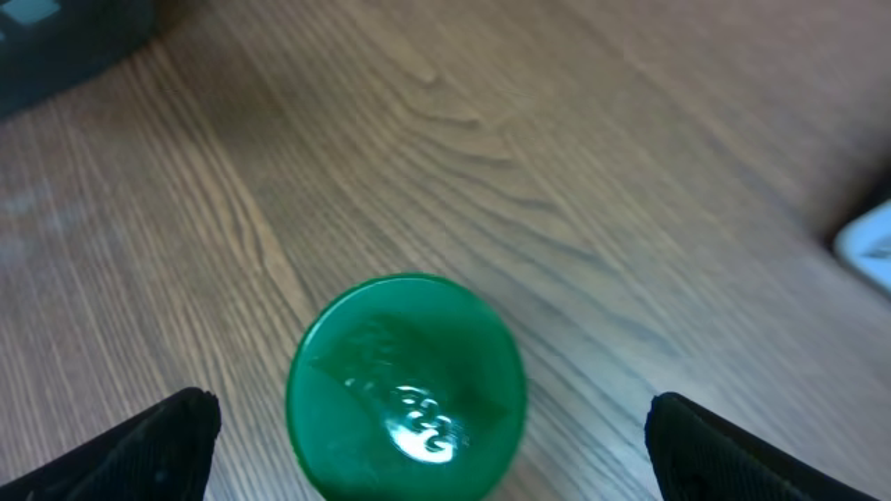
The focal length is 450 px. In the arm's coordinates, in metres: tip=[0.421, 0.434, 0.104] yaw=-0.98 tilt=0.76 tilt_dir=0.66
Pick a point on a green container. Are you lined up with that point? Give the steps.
Green container: pixel (407, 402)
Going straight down, the gripper lands at: (446, 412)
Error right in the image ≈ -0.011 m
Error up in the image ≈ 0.002 m
Image right, in the arm's axes = (cos(yaw), sin(yaw)) = (cos(-0.98), sin(-0.98)) = (0.557, -0.830)
Image up, in the arm's axes = (-sin(yaw), cos(yaw)) = (0.830, 0.557)
Move = error right * image right + error up * image up = -0.011 * (0.557, -0.830) + 0.002 * (0.830, 0.557) = (-0.004, 0.010) m
Target = tip + move = (0.421, 0.434) + (-0.004, 0.010) = (0.417, 0.444) m
Length of the move = sqrt((-0.004)^2 + 0.010^2) = 0.011 m
Lined up (within 0.02 m)? 0.011 < 0.02, so yes
